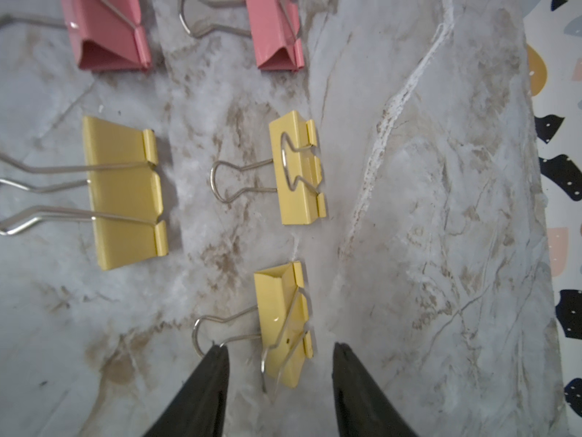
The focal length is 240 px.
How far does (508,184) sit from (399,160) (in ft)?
0.450

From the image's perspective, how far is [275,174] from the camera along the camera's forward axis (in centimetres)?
13.4

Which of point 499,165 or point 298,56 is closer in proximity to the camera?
point 298,56

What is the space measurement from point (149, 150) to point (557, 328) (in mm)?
412

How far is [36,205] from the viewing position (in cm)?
9.1

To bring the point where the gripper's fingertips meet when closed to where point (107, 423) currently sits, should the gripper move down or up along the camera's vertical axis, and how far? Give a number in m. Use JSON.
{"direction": "down", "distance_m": 0.032}

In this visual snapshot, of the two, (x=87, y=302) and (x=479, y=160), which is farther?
(x=479, y=160)

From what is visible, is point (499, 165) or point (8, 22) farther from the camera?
point (499, 165)

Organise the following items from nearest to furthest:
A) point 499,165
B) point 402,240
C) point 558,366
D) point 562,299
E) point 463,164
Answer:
point 402,240 → point 463,164 → point 499,165 → point 558,366 → point 562,299

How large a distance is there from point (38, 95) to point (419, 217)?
218mm

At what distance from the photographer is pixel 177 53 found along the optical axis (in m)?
0.112

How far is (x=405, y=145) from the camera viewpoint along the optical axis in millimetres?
176

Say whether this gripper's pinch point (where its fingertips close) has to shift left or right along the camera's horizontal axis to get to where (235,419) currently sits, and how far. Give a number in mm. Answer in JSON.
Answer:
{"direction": "left", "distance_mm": 26}

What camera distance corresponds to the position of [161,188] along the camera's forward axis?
0.360 ft

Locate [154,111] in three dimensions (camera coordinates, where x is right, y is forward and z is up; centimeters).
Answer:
(-6.2, 10.8, 4.5)

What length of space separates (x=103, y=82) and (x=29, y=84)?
2.4 centimetres

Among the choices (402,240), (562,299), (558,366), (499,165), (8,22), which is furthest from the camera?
(562,299)

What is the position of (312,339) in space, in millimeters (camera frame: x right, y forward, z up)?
(12, 146, -66)

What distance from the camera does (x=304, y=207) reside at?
119 mm

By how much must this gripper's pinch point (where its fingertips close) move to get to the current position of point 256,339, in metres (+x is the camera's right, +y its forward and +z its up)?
(-0.015, 0.035, -0.010)

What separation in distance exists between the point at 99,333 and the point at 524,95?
0.369m

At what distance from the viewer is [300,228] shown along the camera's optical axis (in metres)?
0.141

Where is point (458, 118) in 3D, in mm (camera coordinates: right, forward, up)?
(133, 201, 75)

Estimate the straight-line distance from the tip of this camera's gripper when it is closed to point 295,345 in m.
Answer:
0.033

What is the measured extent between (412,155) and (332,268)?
0.097 m

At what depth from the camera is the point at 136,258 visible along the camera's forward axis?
0.095 meters

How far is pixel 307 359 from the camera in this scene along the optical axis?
14.4 cm
